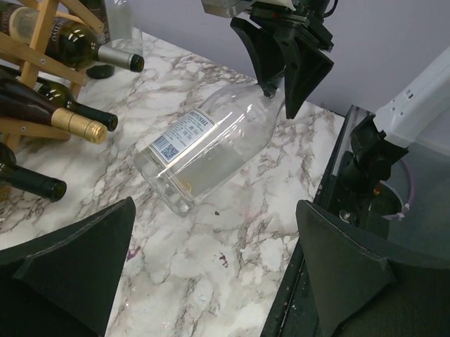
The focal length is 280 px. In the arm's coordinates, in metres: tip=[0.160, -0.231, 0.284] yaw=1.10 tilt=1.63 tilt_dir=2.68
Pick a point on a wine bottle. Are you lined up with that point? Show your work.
Wine bottle: pixel (74, 45)
Going straight down, the gripper lands at: (189, 332)
Error right in the image ≈ -0.229 m
Error up in the image ≈ 0.362 m
Image right, in the arm's axes = (cos(yaw), sin(yaw)) = (cos(1.10), sin(1.10)) = (0.454, 0.891)
Image up, in the arm's axes = (-sin(yaw), cos(yaw)) = (-0.891, 0.454)
Move = error right × image right + error up × image up = -0.229 × (0.454, 0.891) + 0.362 × (-0.891, 0.454) = (-0.427, -0.040) m
New position = tip + move = (0.160, -0.231) + (-0.427, -0.040) = (-0.267, -0.271) m
Distance to move = √((-0.427)² + (-0.040)²) = 0.429 m
Lined up (within 0.02 m)? 0.429 ≥ 0.02, so no
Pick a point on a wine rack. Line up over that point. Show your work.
Wine rack: pixel (30, 57)
Going straight down, the gripper lands at: (189, 332)
Error right in the image ≈ -0.266 m
Error up in the image ≈ 0.300 m
Image right, in the arm's axes = (cos(yaw), sin(yaw)) = (cos(1.10), sin(1.10)) = (0.454, 0.891)
Image up, in the arm's axes = (-sin(yaw), cos(yaw)) = (-0.891, 0.454)
Move = error right × image right + error up × image up = -0.266 × (0.454, 0.891) + 0.300 × (-0.891, 0.454) = (-0.388, -0.101) m
New position = tip + move = (0.160, -0.231) + (-0.388, -0.101) = (-0.228, -0.332) m
Distance to move = √((-0.388)² + (-0.101)²) = 0.401 m
Already lined up (within 0.02 m)? 0.401 ≥ 0.02, so no
